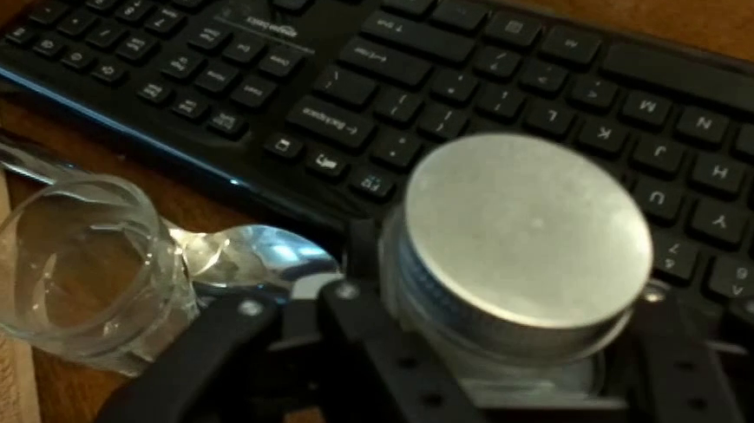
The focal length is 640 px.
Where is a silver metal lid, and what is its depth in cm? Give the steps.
Location: (527, 245)
Edges: (406, 190), (633, 302)
Size in the image = sqrt((633 - 406)^2 + (302 - 190)^2) = 253 px
Physical size: about 4.2 cm
Depth = focal length * physical size / size in the image = 640 * 4.2 / 253 = 10.6 cm
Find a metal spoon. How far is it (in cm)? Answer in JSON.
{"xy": [246, 257], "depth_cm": 21.9}
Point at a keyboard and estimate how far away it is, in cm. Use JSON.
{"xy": [281, 66], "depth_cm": 25.9}
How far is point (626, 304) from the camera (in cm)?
10.2
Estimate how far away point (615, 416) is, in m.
0.094
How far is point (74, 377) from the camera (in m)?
0.221
